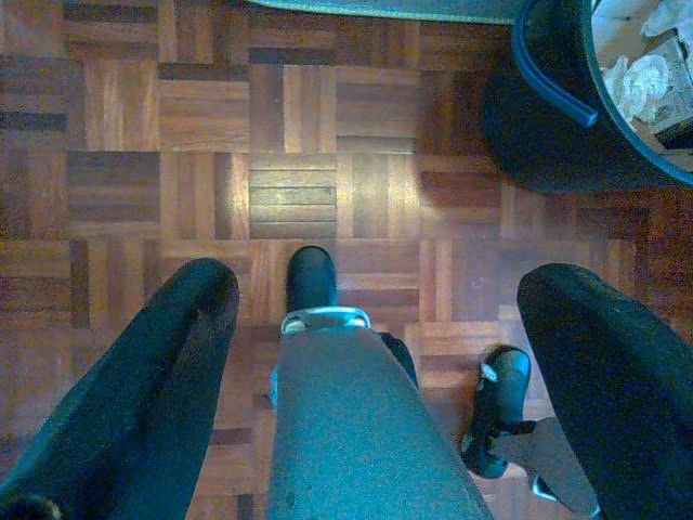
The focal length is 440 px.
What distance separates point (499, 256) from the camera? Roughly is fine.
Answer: ~66 centimeters
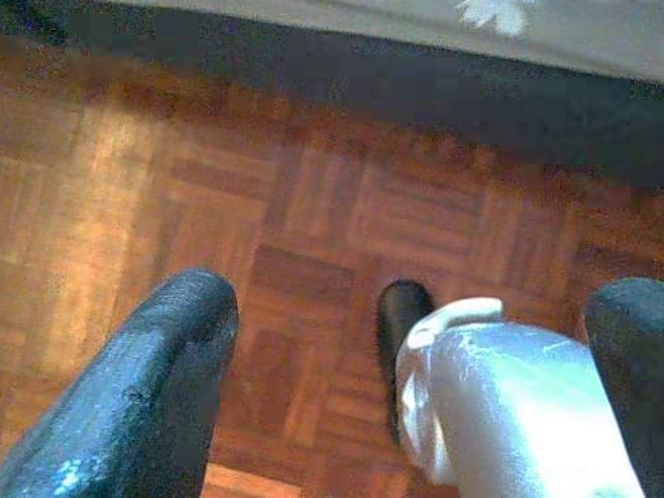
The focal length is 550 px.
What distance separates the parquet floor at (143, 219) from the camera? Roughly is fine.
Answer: ~71 centimeters
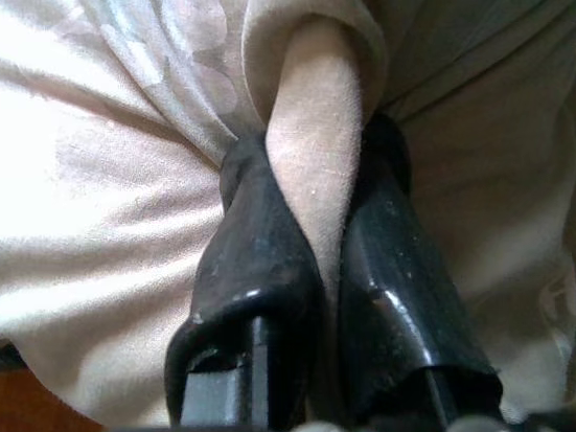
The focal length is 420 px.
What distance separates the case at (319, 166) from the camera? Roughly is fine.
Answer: ~6 centimeters
